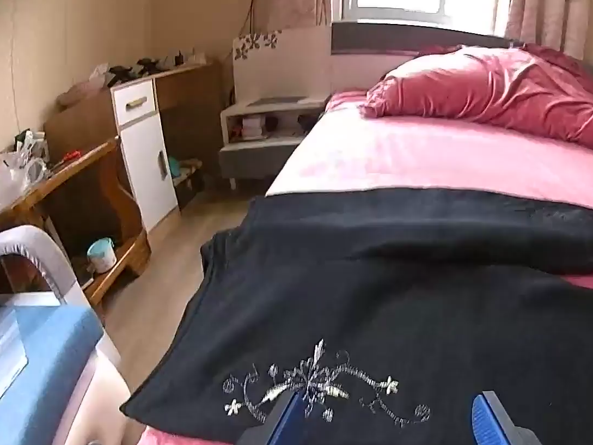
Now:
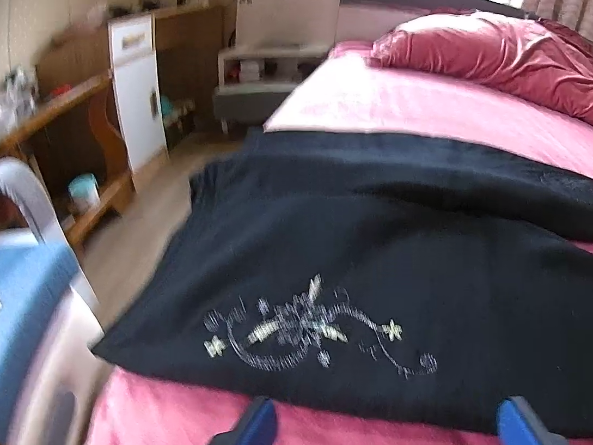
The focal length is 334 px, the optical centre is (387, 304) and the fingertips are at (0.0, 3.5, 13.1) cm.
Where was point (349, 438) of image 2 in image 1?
out of view
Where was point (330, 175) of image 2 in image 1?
[328, 241]
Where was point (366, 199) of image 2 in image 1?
[362, 261]
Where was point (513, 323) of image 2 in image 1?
[503, 367]
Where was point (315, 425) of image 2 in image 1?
out of view
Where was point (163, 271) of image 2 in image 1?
[182, 338]
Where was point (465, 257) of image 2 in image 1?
[456, 308]
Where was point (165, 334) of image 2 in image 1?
[188, 397]
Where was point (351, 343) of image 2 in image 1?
[352, 399]
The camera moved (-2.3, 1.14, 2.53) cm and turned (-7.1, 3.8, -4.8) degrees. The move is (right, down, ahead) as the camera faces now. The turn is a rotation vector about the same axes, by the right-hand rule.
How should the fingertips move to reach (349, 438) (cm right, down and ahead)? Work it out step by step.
Match in image 1: out of view, so can't triangulate
Estimated depth ≈ 19.1 cm
Right of the camera ≈ -2.3 cm
Down from the camera ≈ 8.2 cm
Offset = (right, down, depth) - fingertips = (-2.3, 8.2, 19.1) - (0.0, 3.5, 13.1) = (-2.3, 4.7, 6.0) cm
If I closed now, would that point be between the fingertips? no
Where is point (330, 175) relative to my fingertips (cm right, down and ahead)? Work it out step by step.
Match in image 1: (328, 241)
Lens distortion: too large to triangulate
Estimated depth ≈ 31.7 cm
Right of the camera ≈ -5.8 cm
Down from the camera ≈ -13.1 cm
Offset = (right, down, depth) - fingertips = (-5.8, -13.1, 31.7) - (0.0, 3.5, 13.1) = (-5.8, -16.6, 18.6) cm
If I closed now, would that point be between the fingertips? no
